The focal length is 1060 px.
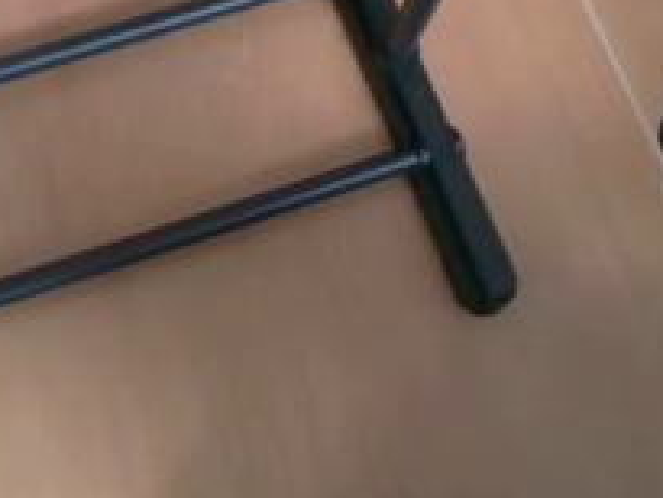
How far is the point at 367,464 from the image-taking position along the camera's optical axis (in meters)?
0.775

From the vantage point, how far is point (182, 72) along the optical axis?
0.829 meters

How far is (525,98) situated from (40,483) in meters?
0.473

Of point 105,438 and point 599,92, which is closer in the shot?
point 105,438

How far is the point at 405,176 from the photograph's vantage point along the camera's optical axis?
0.831 m

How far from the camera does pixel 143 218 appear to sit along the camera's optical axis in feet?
2.608

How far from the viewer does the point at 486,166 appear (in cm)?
84.6

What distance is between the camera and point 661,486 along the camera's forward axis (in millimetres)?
803

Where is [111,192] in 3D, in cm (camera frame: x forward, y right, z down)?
(79.5, -16.9, -4.3)

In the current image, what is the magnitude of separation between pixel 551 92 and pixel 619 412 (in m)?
0.252

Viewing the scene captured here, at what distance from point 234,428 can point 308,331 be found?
0.089 meters

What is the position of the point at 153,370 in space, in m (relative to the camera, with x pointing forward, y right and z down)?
(0.768, -0.130, 0.086)

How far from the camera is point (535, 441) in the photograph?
797 millimetres

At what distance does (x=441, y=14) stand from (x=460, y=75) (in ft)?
0.184

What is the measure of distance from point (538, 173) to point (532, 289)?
94 mm

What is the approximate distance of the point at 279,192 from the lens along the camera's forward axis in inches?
31.47

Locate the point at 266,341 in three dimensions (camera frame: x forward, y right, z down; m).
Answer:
(0.786, -0.050, 0.066)

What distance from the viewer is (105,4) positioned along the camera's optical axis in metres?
0.840

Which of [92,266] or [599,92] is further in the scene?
[599,92]

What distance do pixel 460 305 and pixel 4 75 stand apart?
0.389 m
